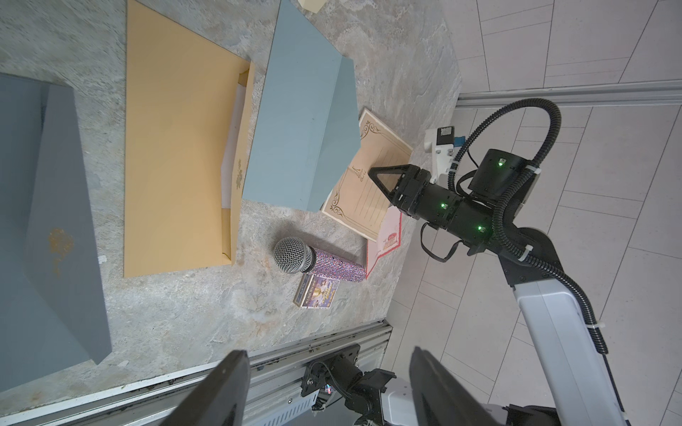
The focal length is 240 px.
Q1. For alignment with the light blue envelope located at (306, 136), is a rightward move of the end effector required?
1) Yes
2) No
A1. 2

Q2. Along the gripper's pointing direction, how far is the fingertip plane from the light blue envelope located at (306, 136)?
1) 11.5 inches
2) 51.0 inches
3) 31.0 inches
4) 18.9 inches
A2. 1

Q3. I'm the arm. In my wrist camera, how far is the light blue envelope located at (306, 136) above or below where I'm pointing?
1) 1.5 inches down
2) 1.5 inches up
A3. 2

